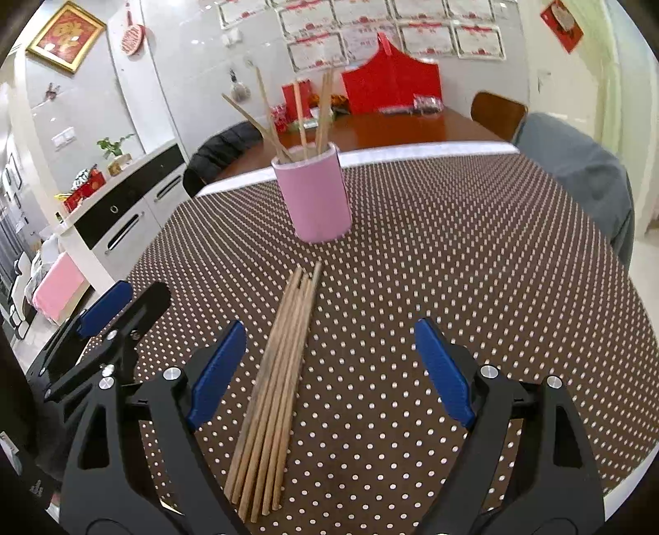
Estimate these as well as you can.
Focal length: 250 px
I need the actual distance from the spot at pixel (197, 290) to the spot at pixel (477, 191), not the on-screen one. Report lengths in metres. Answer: 0.435m
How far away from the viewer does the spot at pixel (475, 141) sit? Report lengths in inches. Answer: 19.6in
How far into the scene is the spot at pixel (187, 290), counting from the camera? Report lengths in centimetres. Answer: 31.6cm
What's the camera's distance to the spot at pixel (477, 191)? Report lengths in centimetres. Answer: 33.9cm
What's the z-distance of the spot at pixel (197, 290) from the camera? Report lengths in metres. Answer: 0.311m
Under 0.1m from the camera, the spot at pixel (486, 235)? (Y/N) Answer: N
